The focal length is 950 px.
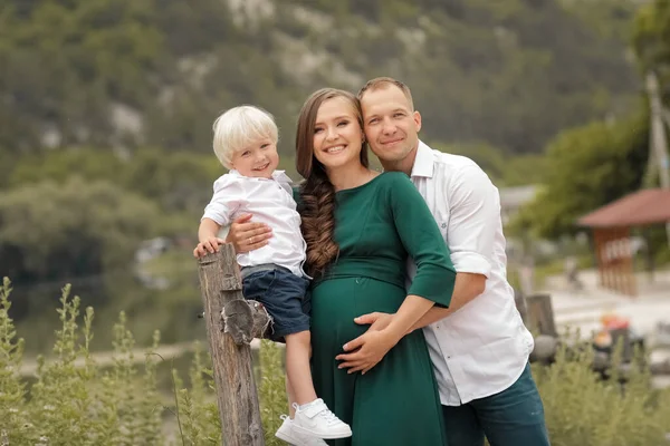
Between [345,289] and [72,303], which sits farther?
[72,303]

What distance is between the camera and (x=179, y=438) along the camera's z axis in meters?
4.82

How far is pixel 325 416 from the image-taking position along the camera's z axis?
2.67 meters

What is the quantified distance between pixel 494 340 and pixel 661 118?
39081 mm

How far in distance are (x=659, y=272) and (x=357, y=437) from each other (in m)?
32.9

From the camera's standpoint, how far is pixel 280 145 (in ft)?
10.5

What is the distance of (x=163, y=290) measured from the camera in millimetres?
77000

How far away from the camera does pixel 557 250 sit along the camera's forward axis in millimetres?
69062

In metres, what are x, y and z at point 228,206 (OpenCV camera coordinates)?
(-0.32, -0.05, 2.90)

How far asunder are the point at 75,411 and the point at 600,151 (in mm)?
41387

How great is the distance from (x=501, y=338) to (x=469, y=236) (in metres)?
0.33

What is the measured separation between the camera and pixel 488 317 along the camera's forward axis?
282 cm

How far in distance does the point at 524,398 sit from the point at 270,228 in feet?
2.98

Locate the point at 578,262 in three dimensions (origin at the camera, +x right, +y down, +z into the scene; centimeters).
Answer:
(1204, 196, 4709)

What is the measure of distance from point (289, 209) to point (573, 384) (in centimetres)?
244

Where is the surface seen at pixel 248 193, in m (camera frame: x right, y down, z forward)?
(-0.26, -0.09, 2.89)

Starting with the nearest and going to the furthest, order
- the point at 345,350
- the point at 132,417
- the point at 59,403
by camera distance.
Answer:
the point at 345,350 < the point at 59,403 < the point at 132,417

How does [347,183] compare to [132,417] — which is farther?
[132,417]

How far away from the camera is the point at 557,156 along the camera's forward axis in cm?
4378

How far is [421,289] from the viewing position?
261 centimetres

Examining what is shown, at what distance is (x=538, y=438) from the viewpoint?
2848 millimetres

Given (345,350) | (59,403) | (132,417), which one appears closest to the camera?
(345,350)
